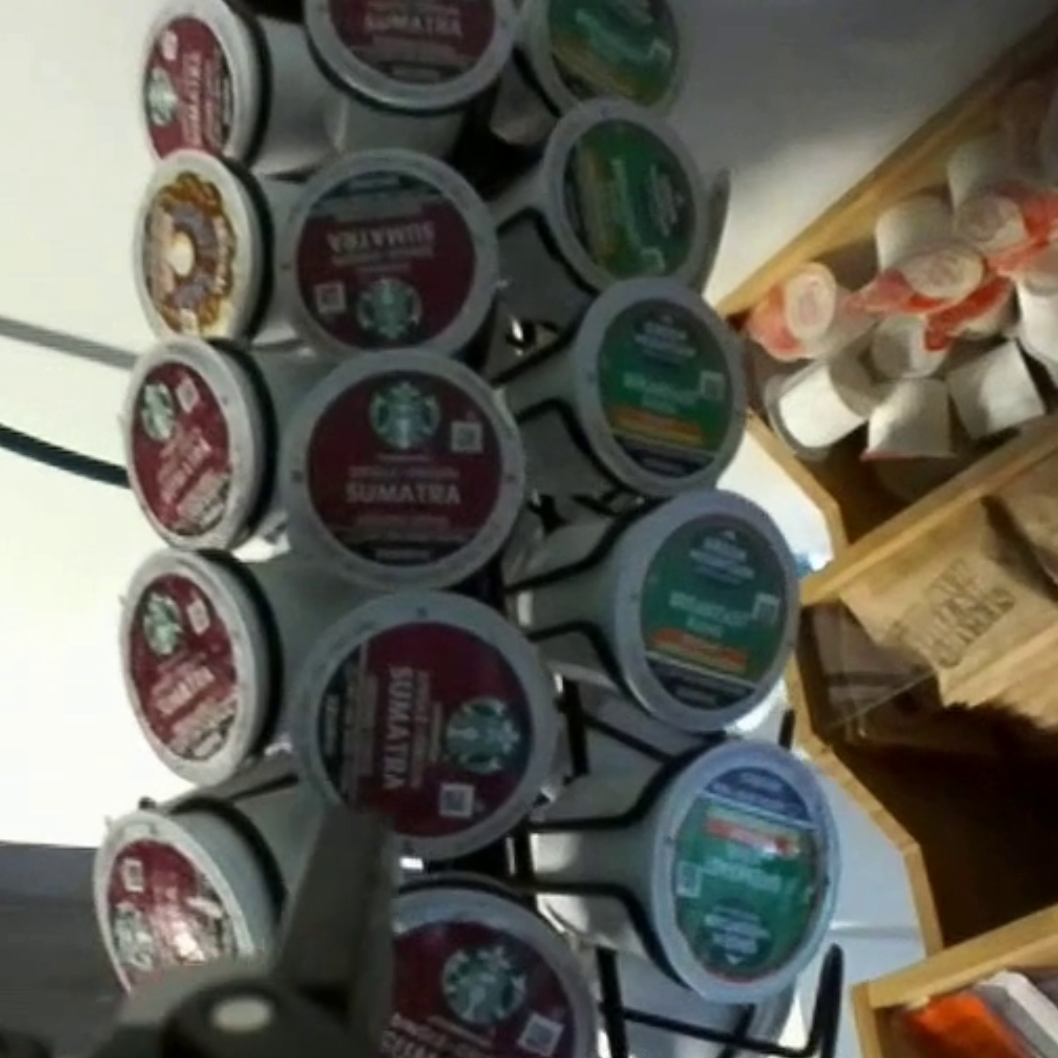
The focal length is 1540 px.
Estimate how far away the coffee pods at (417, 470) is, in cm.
31.2
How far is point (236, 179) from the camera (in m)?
0.35
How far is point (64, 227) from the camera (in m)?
0.51
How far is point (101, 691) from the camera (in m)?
0.79
